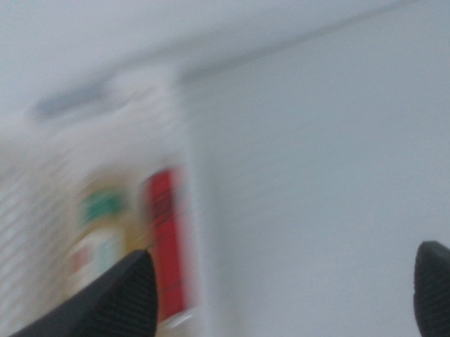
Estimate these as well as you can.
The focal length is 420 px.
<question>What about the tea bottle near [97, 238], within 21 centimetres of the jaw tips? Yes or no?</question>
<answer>No</answer>
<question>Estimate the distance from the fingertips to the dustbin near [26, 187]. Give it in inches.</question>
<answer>14.9</answer>
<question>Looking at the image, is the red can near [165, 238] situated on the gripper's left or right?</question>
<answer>left</answer>
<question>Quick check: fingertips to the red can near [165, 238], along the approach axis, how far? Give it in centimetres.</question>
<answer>25.8</answer>
